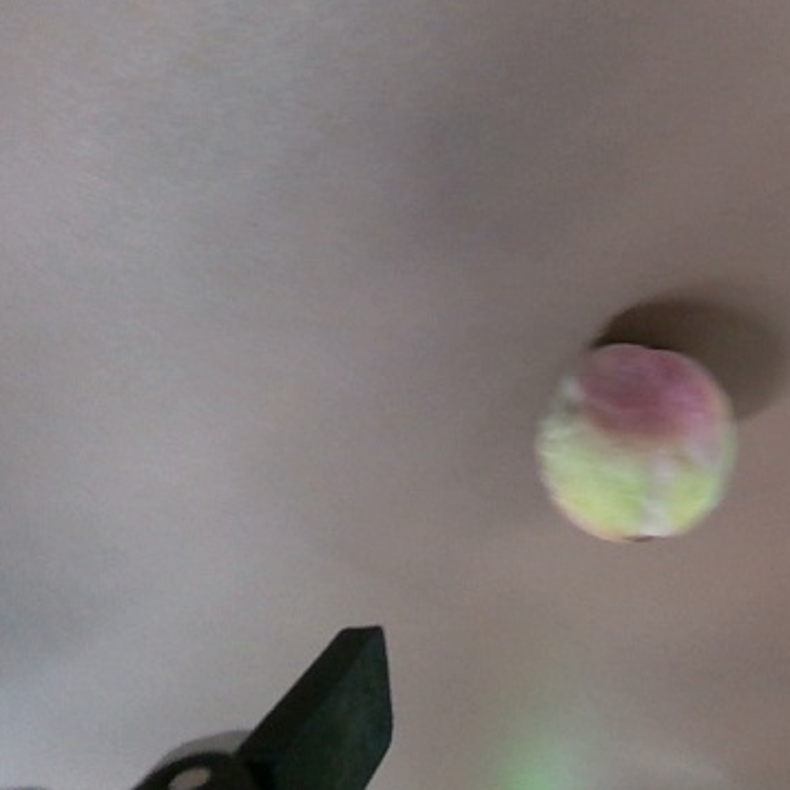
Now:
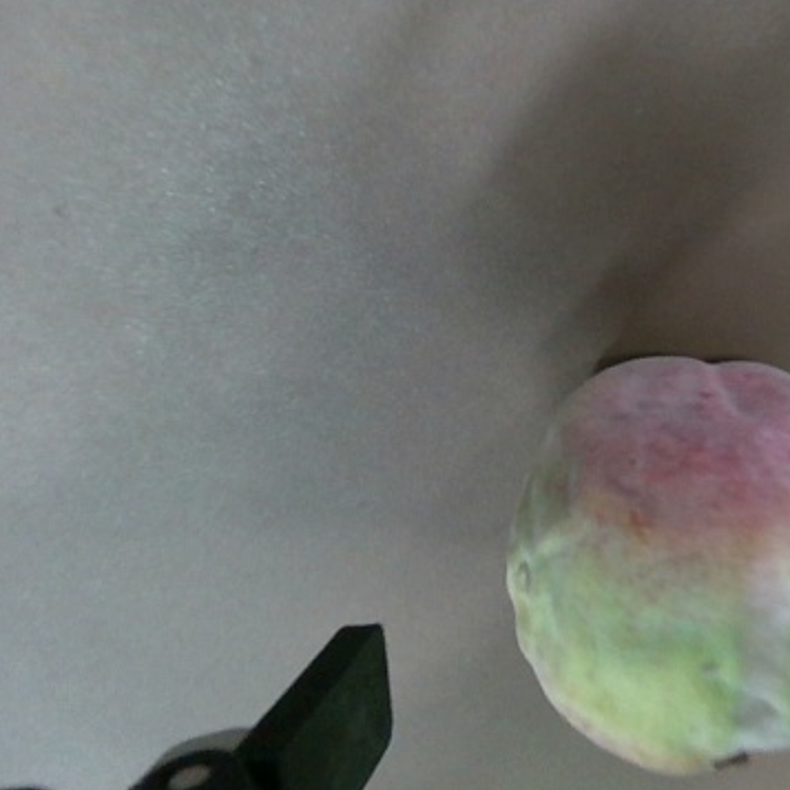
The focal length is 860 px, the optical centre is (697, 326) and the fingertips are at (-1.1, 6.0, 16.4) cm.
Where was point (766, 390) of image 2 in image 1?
[673, 369]
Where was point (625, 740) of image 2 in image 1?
[590, 524]
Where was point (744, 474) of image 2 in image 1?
[655, 410]
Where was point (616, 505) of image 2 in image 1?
[595, 417]
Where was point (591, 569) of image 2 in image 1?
[582, 444]
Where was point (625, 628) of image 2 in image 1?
[595, 472]
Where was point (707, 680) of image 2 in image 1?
[630, 499]
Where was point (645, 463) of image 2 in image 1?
[611, 400]
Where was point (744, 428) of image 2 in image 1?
[658, 388]
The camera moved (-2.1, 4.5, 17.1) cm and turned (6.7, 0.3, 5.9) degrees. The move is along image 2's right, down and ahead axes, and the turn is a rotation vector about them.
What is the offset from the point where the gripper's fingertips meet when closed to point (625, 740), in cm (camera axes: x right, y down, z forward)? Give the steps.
Same point in image 1: (590, 524)
Lens distortion: small
Corrected for the turn = (590, 524) rotated by (-6.7, -0.3, -5.9) degrees = (609, 644)
Disparity in y = 644 - 740 = -96 px
Pixels from centre = 644 - 326 = 318 px
Depth = (focal length * move down - pixels from centre * move ahead) / disparity = (860 * 4.5 - 318 * 17.1) / (-96) = (3870 - 5437.8) / (-96) = -1567.8 / (-96) = 16.3 cm
Right of the camera = (x - centre x) * depth / focal length = (625 - 697) * 16.3 / 860 = -1.4 cm
Down from the camera = (y - centre y) * depth / focal length = (740 - 326) * 16.3 / 860 = 7.8 cm
Offset = (right, down, depth) - fingertips = (-1.4, 7.8, 16.3) - (-1.1, 6.0, 16.4) = (-0.3, 1.8, -0.1) cm
Would the fingertips close on that exact spot? no
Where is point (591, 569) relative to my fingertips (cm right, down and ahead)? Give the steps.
Same point in image 1: (582, 444)
Lens distortion: small
Corrected for the turn = (582, 444) rotated by (-6.7, -0.3, -5.9) degrees = (593, 560)
Disparity in y = 560 - 569 = -9 px, too small to triangulate
Depth by eye ≈ 16.3 cm
Right of the camera = (x - centre x) * depth / focal length = (591 - 697) * 16.3 / 860 = -2.0 cm
Down from the camera = (y - centre y) * depth / focal length = (569 - 326) * 16.3 / 860 = 4.6 cm
Offset = (right, down, depth) - fingertips = (-2.0, 4.6, 16.3) - (-1.1, 6.0, 16.4) = (-0.9, -1.4, -0.1) cm
Would the fingertips close on that exact spot? maybe
